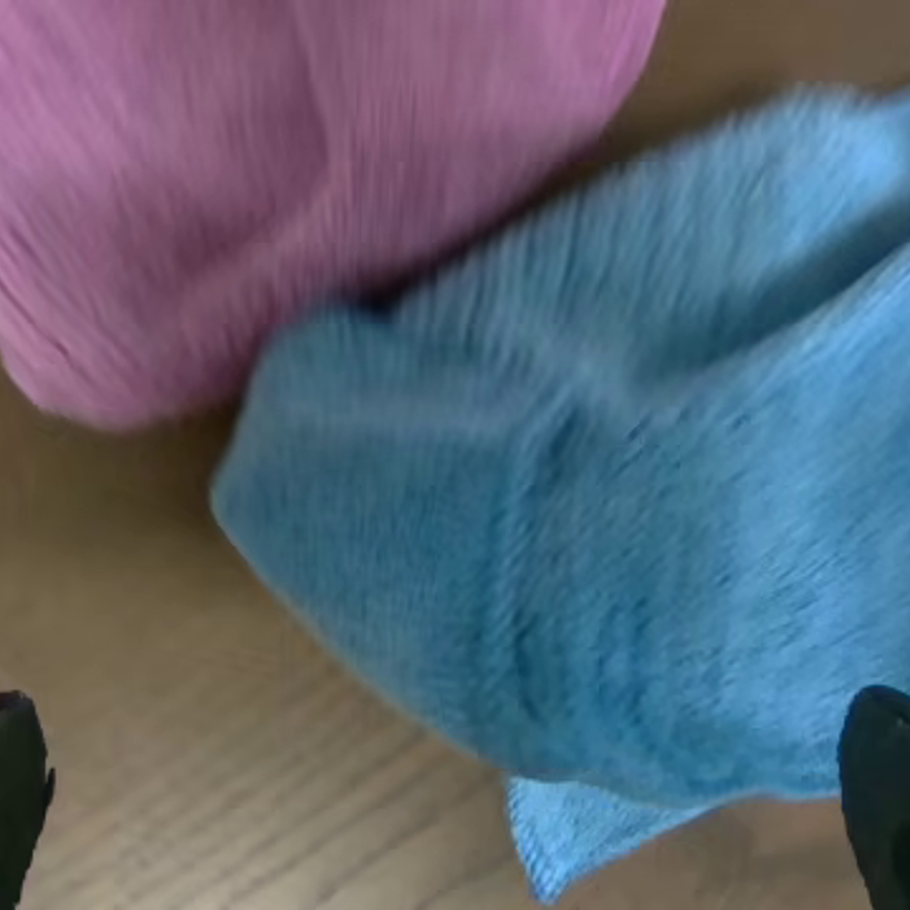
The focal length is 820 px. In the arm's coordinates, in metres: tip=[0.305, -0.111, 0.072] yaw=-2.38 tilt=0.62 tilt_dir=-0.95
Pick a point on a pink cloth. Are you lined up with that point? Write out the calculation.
Pink cloth: at (216, 155)
Where the gripper would land if lowered vertically: (408, 715)
Gap right in the image: about -0.038 m
Gap up in the image: about 0.102 m
Image right, in the arm's axes = (cos(yaw), sin(yaw)) = (cos(-2.38), sin(-2.38)) = (-0.724, -0.690)
Image up, in the arm's axes = (-sin(yaw), cos(yaw)) = (0.690, -0.724)
Move = gap right * image right + gap up * image up = -0.038 * (-0.724, -0.690) + 0.102 * (0.690, -0.724) = (0.098, -0.048) m
Target = tip + move = (0.305, -0.111) + (0.098, -0.048) = (0.403, -0.159) m
Length of the move = sqrt(0.098^2 + (-0.048)^2) = 0.109 m
Lined up (within 0.02 m)? 0.109 >= 0.02, so no
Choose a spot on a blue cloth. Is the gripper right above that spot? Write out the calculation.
Blue cloth: at (906, 345)
Where the gripper would land if lowered vertically: (408, 715)
Gap right in the image: about 0.106 m
Gap up in the image: about 0.070 m
Image right, in the arm's axes = (cos(yaw), sin(yaw)) = (cos(-2.38), sin(-2.38)) = (-0.724, -0.690)
Image up, in the arm's axes = (-sin(yaw), cos(yaw)) = (0.690, -0.724)
Move = gap right * image right + gap up * image up = 0.106 * (-0.724, -0.690) + 0.070 * (0.690, -0.724) = (-0.028, -0.124) m
Target = tip + move = (0.305, -0.111) + (-0.028, -0.124) = (0.277, -0.235) m
Length of the move = sqrt((-0.028)^2 + (-0.124)^2) = 0.127 m
Lined up (within 0.02 m)? 0.127 >= 0.02, so no
